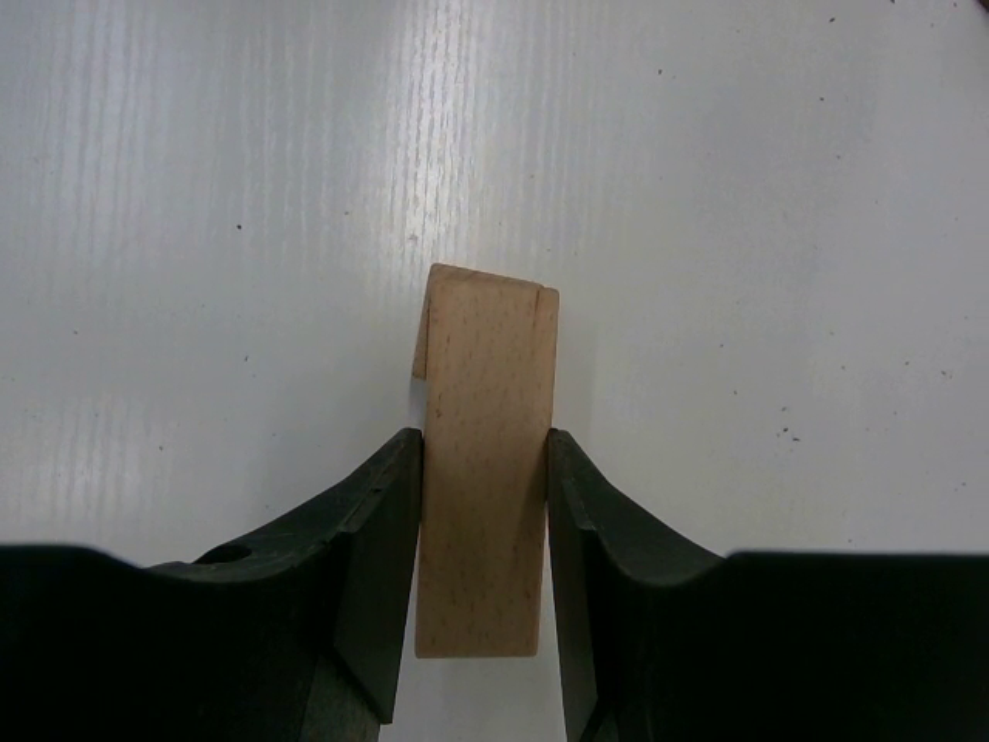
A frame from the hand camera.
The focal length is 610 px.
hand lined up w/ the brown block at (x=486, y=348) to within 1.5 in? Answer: Yes.
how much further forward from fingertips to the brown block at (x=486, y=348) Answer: 13 mm ahead.
